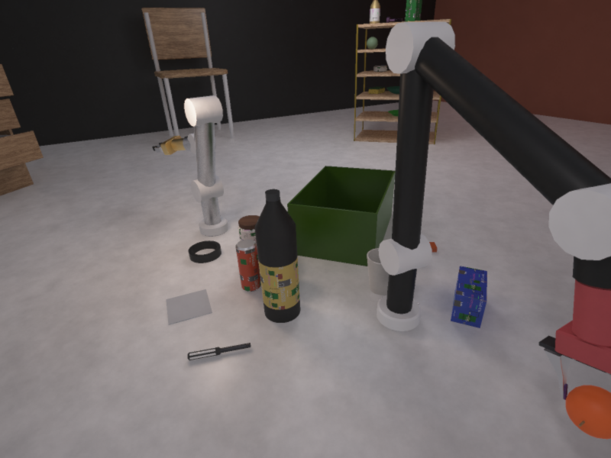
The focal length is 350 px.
<question>What's the z-distance of the box at (470, 297) from the camera? Use cm. A rough figure will do. Return JSON.</question>
<answer>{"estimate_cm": 76}</answer>
<question>The can at (248, 265): how much farther than the screwdriver at (214, 351)? Use cm. A rough figure will do. Return JSON.</question>
<answer>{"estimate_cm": 16}</answer>
<question>How far from the camera would you say the bottle at (278, 260) is? Use cm. A rough figure will do. Return JSON.</question>
<answer>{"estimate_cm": 75}</answer>
